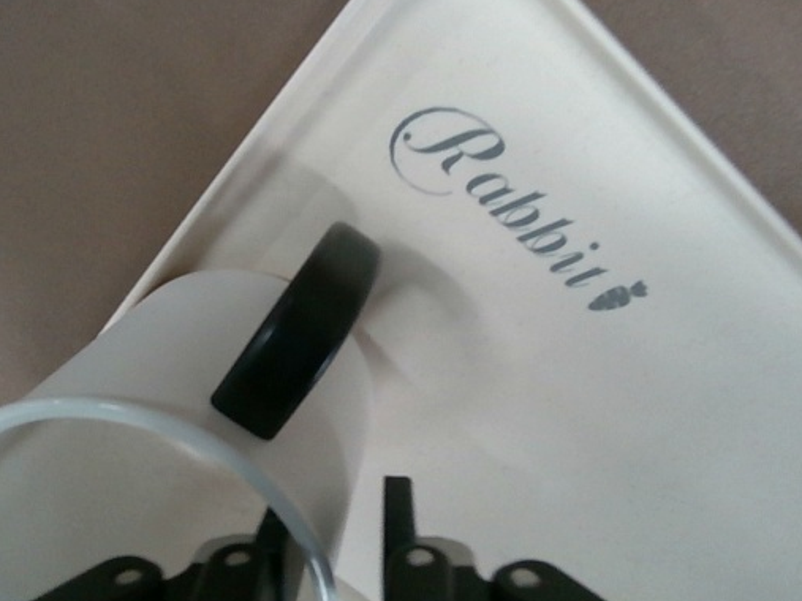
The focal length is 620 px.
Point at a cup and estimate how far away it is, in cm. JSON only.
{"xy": [117, 461], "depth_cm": 17.7}
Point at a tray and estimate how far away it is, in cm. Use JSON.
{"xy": [627, 381], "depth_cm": 19.1}
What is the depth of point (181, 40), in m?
0.170
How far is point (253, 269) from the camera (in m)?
0.191
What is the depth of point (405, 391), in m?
0.203
